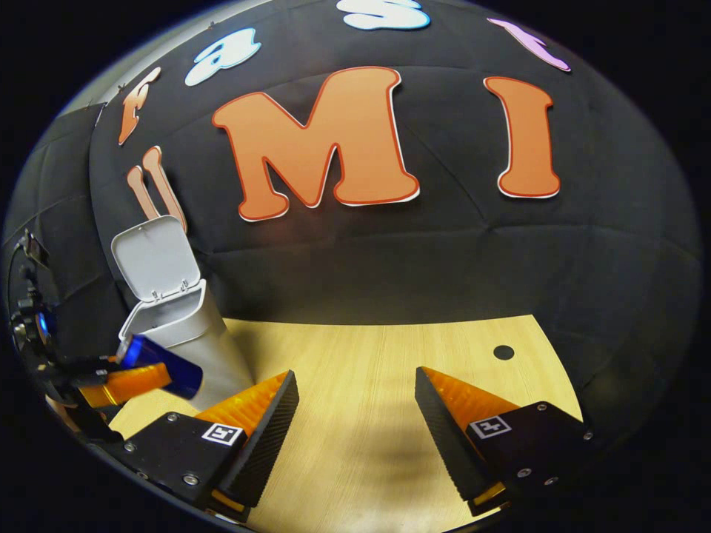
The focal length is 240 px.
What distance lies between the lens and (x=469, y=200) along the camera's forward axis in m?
0.435

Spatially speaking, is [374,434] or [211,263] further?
[211,263]

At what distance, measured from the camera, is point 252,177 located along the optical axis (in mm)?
456

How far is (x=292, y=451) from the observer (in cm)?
34.2

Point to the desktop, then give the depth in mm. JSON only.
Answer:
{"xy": [360, 371], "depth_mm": 559}

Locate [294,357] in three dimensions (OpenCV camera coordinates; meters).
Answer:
(-0.175, 0.297, 0.632)

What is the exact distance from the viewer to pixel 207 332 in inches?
15.24

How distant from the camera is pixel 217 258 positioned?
619 millimetres

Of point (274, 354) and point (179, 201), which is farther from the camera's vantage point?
point (274, 354)

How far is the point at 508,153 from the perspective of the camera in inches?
14.07

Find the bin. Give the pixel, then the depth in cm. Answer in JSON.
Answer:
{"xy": [184, 326], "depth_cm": 34.1}

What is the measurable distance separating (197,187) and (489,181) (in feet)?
2.235

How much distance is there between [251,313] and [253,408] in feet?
2.386

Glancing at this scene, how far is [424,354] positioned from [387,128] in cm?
60.2

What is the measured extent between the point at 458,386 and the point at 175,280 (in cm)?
63.4

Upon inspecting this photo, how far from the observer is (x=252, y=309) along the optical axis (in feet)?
2.412

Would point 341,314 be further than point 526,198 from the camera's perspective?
Yes

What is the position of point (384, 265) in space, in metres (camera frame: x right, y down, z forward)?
(0.069, -0.003, 0.559)

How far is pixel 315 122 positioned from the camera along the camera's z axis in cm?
37.6
